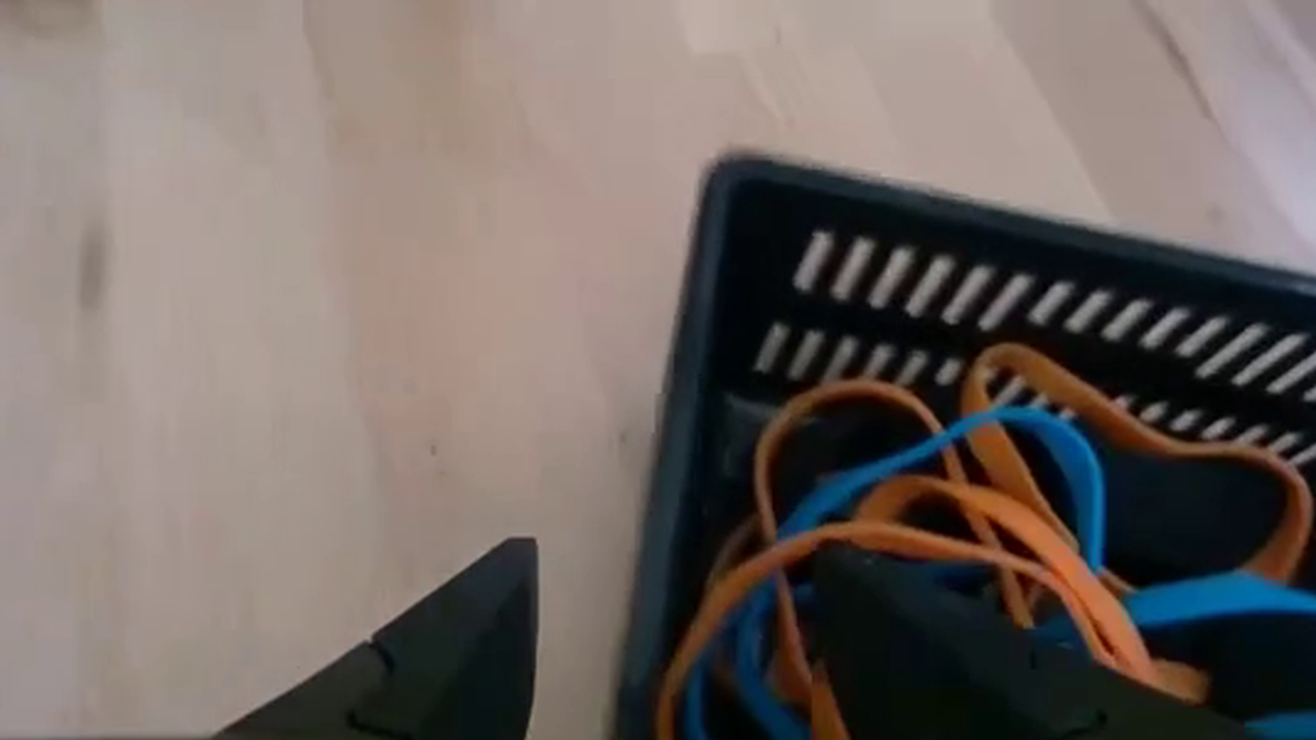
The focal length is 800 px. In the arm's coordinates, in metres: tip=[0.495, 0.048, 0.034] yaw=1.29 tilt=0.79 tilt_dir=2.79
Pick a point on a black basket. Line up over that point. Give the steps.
Black basket: pixel (857, 279)
Where the gripper would land: (648, 636)
Offset right in the picture ≈ 0.031 m
Offset up in the picture ≈ 0.054 m
Picture right, in the arm's axes = (cos(yaw), sin(yaw)) = (cos(1.29), sin(1.29)) = (0.277, 0.961)
Picture up, in the arm's axes = (-sin(yaw), cos(yaw)) = (-0.961, 0.277)
Move = offset right × picture right + offset up × picture up = 0.031 × (0.277, 0.961) + 0.054 × (-0.961, 0.277) = (-0.043, 0.045) m
Goal = tip + move = (0.495, 0.048) + (-0.043, 0.045) = (0.452, 0.093) m
Distance to move = √((-0.043)² + 0.045²) = 0.062 m
Lined up to begin with (within 0.02 m)? 0.062 ≥ 0.02, so no
